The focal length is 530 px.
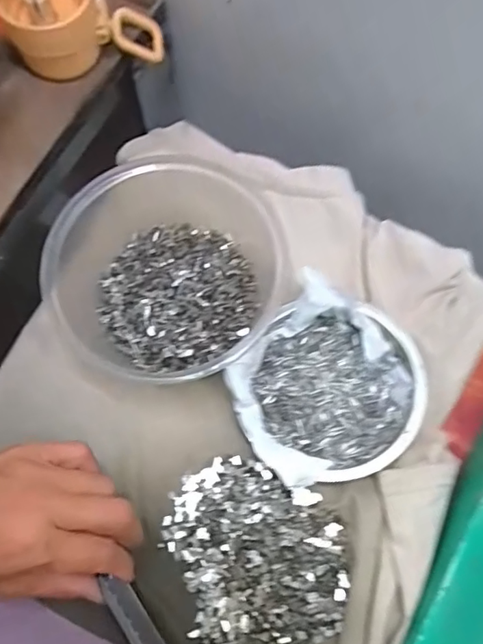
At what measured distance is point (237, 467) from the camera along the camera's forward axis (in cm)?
34.6

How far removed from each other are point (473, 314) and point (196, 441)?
214 mm

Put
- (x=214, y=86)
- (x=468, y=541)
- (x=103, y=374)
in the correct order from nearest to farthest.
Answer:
(x=468, y=541) < (x=103, y=374) < (x=214, y=86)

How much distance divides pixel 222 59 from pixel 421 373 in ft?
1.085

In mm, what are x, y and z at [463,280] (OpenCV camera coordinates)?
(157, -27, 383)

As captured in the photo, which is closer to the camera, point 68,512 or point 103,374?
point 68,512

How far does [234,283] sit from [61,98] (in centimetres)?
19.1

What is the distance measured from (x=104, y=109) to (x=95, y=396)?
0.776ft

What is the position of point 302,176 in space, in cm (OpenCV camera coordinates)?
(4.6, -10.6, 41.7)

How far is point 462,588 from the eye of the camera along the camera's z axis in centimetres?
27.9

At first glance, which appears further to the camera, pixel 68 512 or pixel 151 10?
pixel 151 10

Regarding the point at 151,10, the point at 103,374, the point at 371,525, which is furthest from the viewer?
the point at 151,10

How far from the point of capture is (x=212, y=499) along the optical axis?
336 millimetres

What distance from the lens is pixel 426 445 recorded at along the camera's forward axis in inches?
13.27

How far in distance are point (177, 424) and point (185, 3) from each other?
1.045 ft

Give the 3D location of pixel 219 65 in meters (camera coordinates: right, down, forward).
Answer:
(-0.019, -0.222, 0.509)

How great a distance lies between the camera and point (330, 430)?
35.4 cm

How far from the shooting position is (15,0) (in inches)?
15.65

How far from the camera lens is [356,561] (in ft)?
1.048

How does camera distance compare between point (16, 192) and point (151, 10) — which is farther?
point (151, 10)

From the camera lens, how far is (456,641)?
0.884ft

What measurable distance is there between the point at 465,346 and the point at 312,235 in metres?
0.139

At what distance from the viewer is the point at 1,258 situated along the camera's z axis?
43.6 centimetres
